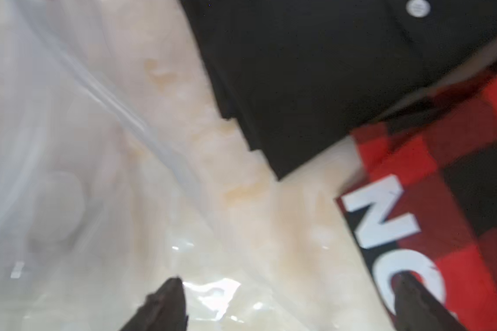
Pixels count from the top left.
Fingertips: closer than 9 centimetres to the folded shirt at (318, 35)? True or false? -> False
